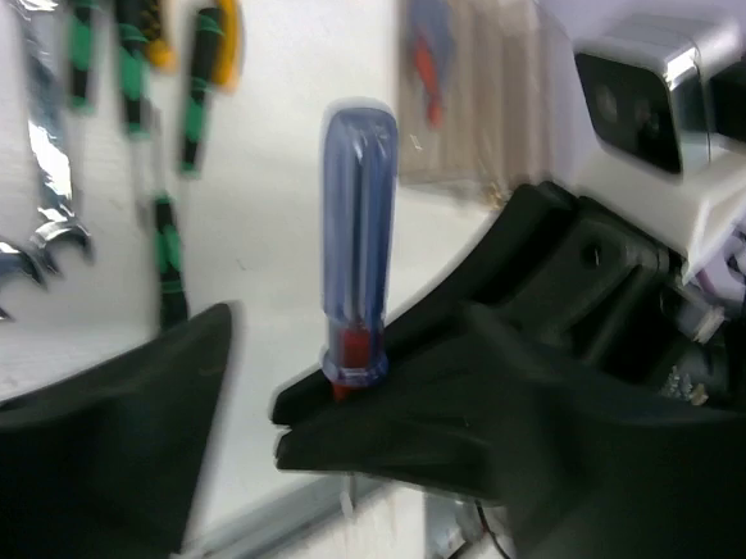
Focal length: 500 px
Which direction in the picture, right or left, would the pliers at (158, 17) travel if it were pushed directly away from the gripper?
Answer:
left
If the two vertical halves of the frame changed places, would the pliers at (158, 17) be found to the left of the centre line?
Answer:
no
